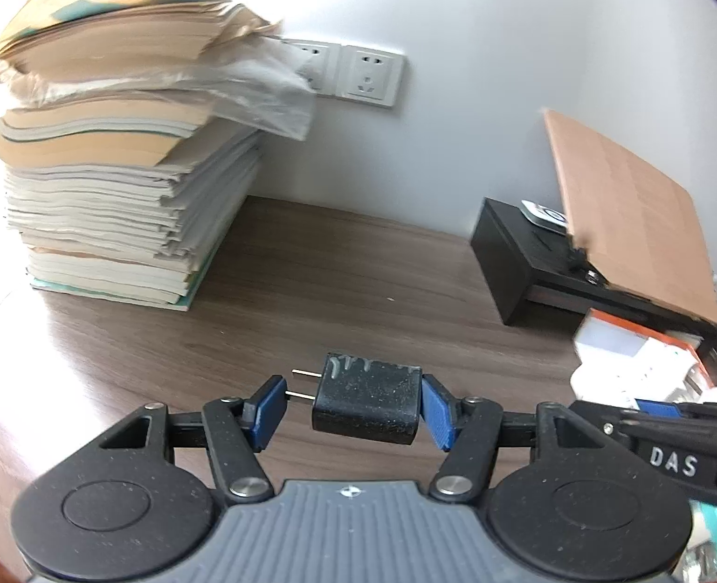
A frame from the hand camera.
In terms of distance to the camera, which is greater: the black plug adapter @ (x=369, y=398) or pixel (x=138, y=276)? pixel (x=138, y=276)
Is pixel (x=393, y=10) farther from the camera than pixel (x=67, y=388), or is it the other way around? pixel (x=393, y=10)
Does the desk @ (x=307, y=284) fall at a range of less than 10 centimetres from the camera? no
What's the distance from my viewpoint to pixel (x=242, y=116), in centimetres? 19.1
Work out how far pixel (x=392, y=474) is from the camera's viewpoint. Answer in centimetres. 20.6
